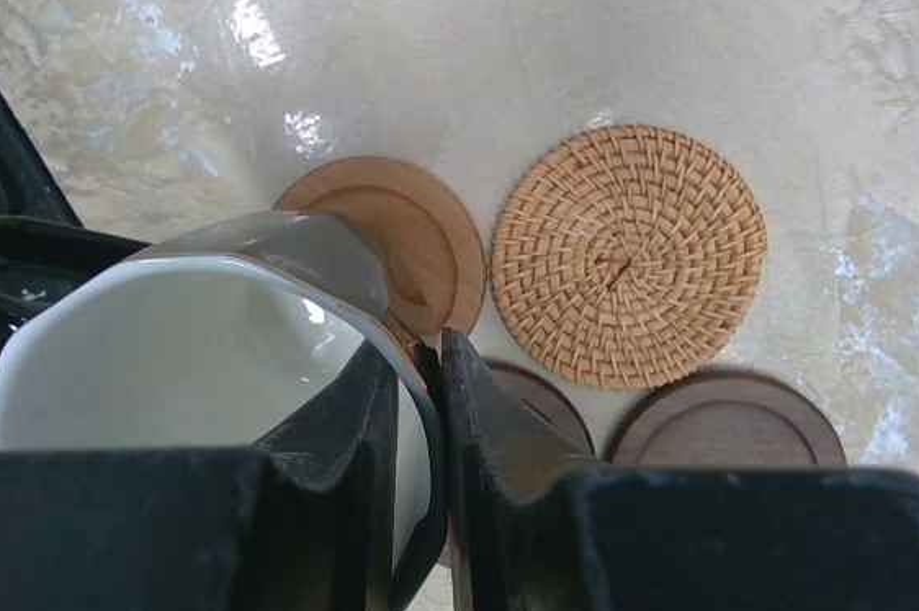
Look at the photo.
1. Could a parallel gripper set to 200 millimetres close around the woven coaster seen at (x=630, y=239)? True or false?
true
2. What's the range from the camera to the woven coaster seen at (x=630, y=239)? Give it in millimeters.
235 millimetres
